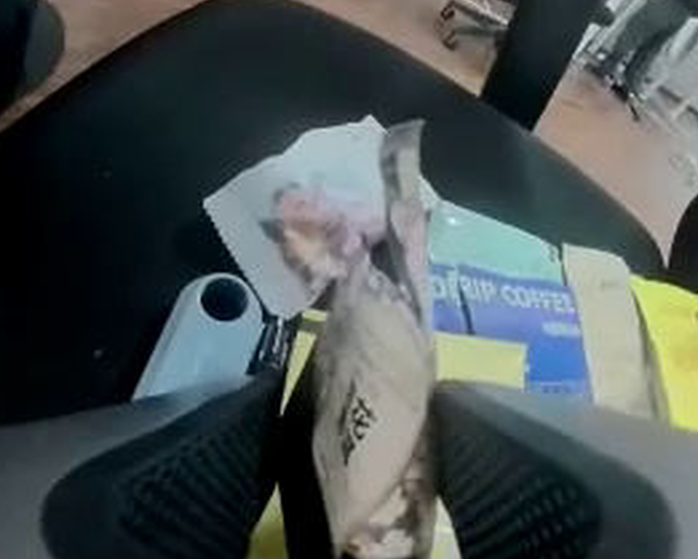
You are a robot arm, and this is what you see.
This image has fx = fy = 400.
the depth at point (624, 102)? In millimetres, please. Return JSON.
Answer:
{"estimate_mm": 2302}
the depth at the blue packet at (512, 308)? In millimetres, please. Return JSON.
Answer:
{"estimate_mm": 177}
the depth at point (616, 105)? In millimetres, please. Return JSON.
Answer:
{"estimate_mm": 2142}
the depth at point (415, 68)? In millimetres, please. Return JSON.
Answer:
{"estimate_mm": 245}
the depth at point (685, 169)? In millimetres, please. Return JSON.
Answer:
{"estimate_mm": 2181}
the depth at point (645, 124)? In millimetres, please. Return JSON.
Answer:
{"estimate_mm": 2262}
